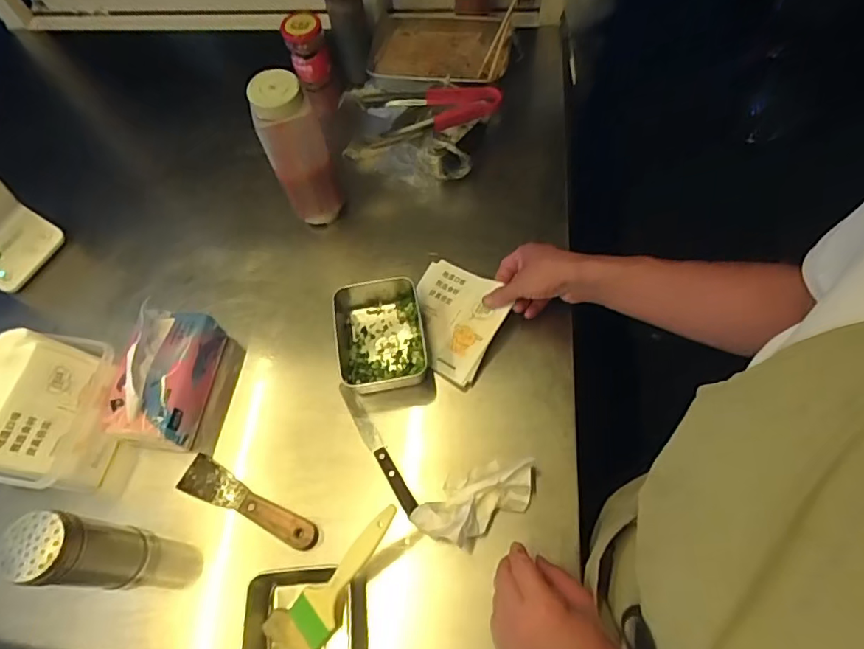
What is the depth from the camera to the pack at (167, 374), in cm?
65.0
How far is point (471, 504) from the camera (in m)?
0.561
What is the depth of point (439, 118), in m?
0.770
